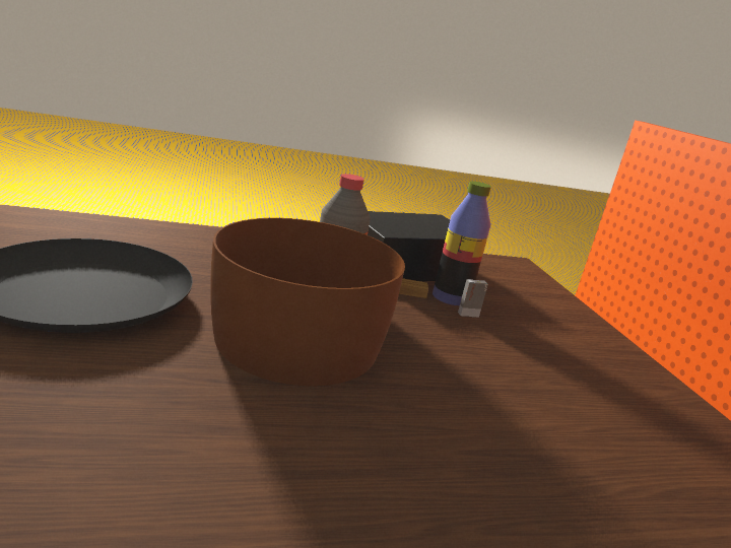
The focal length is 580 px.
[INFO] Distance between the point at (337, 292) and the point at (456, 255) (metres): 0.32
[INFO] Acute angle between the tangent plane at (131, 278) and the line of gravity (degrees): 90
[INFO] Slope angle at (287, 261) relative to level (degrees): 86
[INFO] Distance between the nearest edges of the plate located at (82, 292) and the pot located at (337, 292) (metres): 0.04
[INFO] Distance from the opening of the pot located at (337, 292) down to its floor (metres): 0.11
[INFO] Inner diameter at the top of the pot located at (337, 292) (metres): 0.20
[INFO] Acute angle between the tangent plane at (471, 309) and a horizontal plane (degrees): 90
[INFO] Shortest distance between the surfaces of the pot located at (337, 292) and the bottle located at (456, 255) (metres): 0.16
